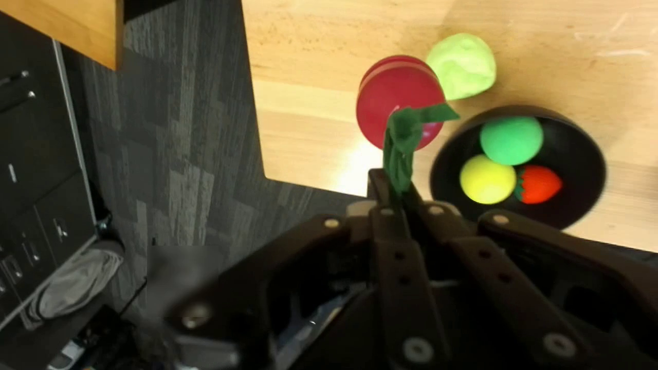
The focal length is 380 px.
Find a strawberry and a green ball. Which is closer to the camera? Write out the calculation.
Strawberry: pixel (540, 183), depth: about 41.7 cm
Green ball: pixel (512, 140), depth: about 37.2 cm
Compare the depths: 37.2 < 41.7
Closer: green ball
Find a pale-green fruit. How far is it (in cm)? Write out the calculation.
Pixel: (463, 67)
Endpoints: (448, 37), (478, 93)
Size in the image = sqrt((478 - 448)^2 + (93 - 37)^2) = 64 px
Physical size: about 6.3 cm
Depth = focal length * physical size / size in the image = 380 * 6.3 / 64 = 37.4 cm
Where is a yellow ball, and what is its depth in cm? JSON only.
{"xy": [487, 179], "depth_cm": 41.4}
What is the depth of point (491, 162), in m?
0.416
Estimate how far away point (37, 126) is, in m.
1.504
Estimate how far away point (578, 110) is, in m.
0.390
